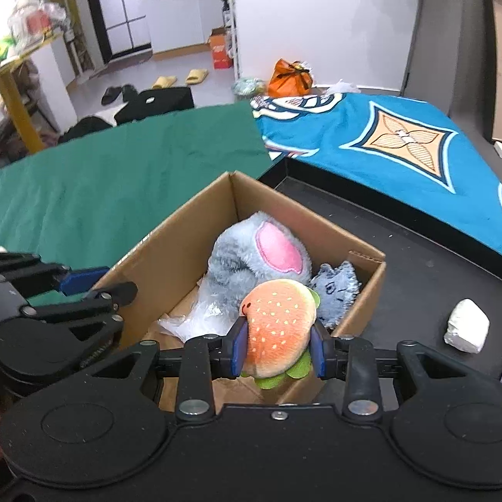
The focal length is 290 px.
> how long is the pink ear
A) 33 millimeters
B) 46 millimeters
B)
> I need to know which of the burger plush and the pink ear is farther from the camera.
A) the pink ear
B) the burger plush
A)
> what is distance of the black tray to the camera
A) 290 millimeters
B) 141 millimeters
A)
